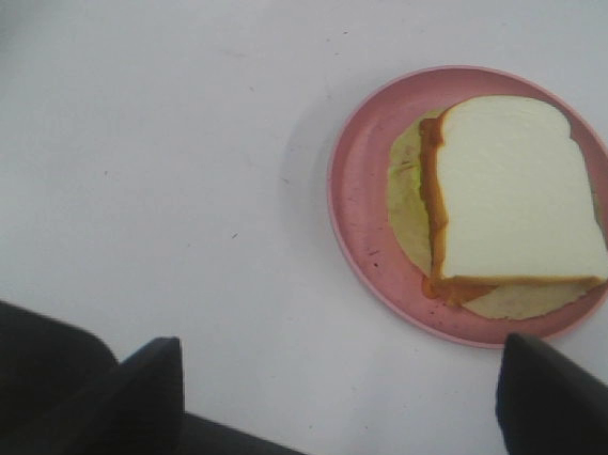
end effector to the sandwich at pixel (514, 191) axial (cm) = 21.8
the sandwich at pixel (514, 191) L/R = right
